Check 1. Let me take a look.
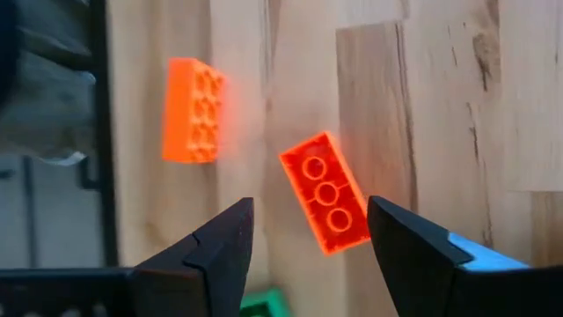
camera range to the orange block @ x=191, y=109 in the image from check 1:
6.8in
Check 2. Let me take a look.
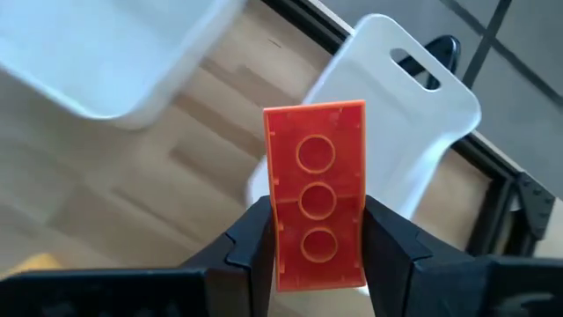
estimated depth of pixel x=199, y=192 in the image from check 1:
8.2in
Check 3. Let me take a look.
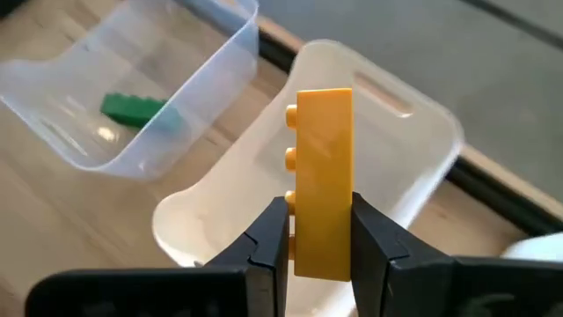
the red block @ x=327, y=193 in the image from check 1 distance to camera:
6.2in
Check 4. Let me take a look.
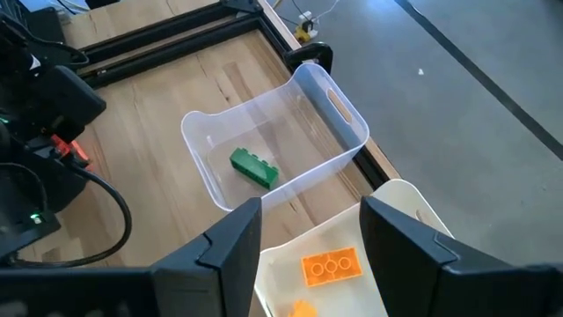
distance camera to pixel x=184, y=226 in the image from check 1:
8.3in
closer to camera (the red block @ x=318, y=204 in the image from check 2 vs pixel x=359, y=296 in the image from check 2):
the red block @ x=318, y=204 in the image from check 2
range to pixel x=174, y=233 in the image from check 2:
9.7in
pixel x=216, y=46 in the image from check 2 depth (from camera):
10.8in
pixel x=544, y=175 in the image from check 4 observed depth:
52.0in
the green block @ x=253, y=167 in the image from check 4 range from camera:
14.3in
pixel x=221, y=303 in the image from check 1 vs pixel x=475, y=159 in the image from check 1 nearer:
pixel x=221, y=303 in the image from check 1
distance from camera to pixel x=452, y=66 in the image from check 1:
6.3in
